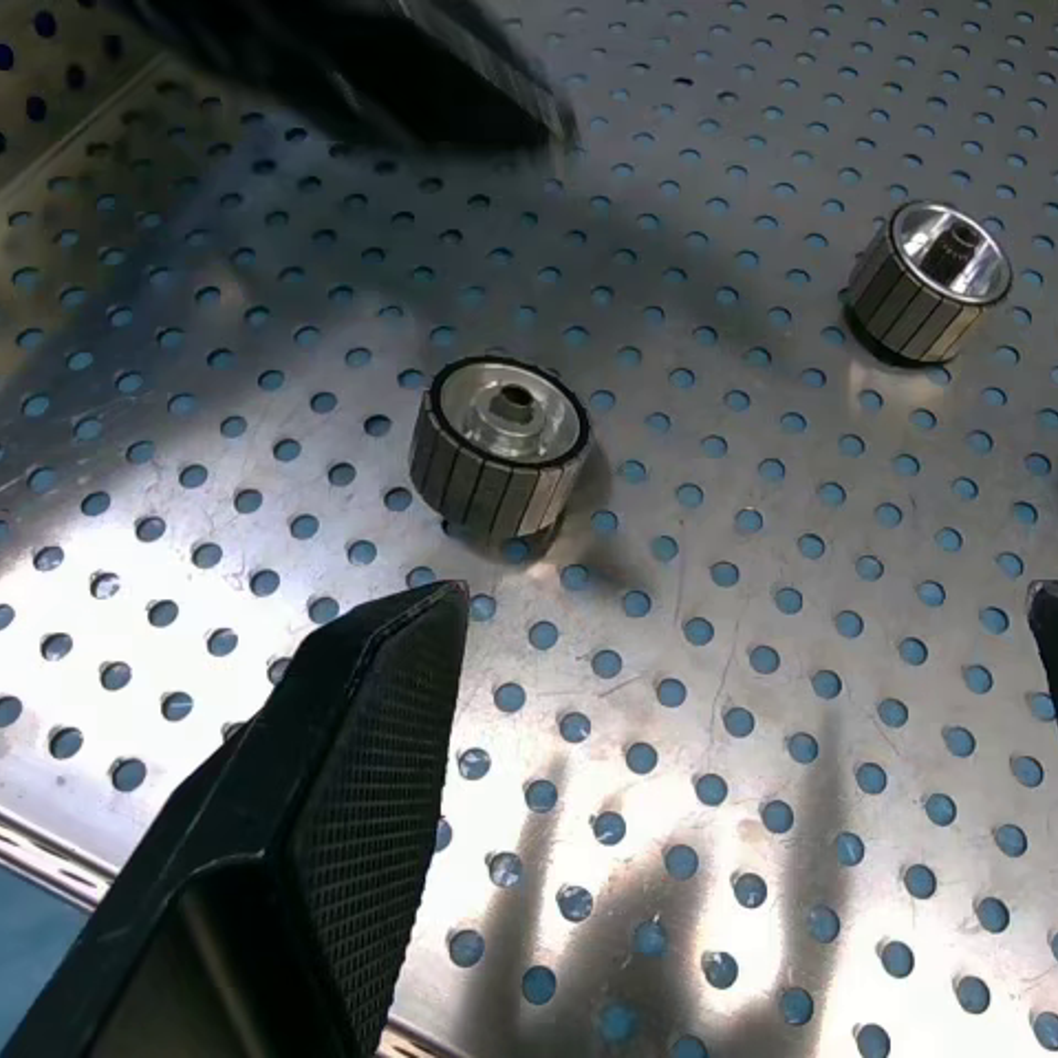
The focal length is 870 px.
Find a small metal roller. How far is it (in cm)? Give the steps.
Pixel: (933, 270)
Endpoints: (872, 345), (976, 222)
Apparent size = sqrt((976 - 872)**2 + (345 - 222)**2) = 161 px
True size ~ 3.9 cm
Distance from the camera = focal length * true size / apparent size = 870 * 3.9 / 161 = 21.1 cm
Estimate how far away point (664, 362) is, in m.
0.224
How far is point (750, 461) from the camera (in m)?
0.212
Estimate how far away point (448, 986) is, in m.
0.155
